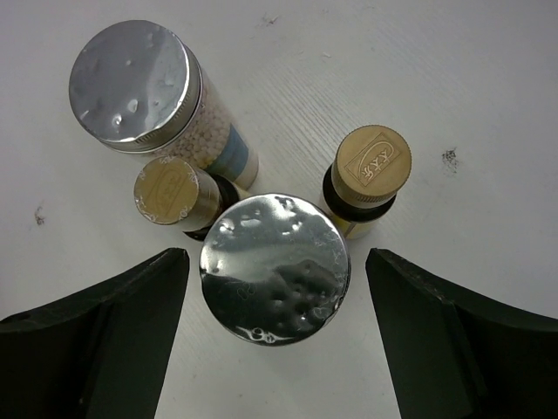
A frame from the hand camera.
distance camera the bottle caps
Give it in centimetres. 12.5
In this image, is the jar lids narrower than 3 cm? (Y/N) N.
how far away is the table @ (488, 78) from the bottle caps @ (373, 163)
Give it in centimetres. 21.6
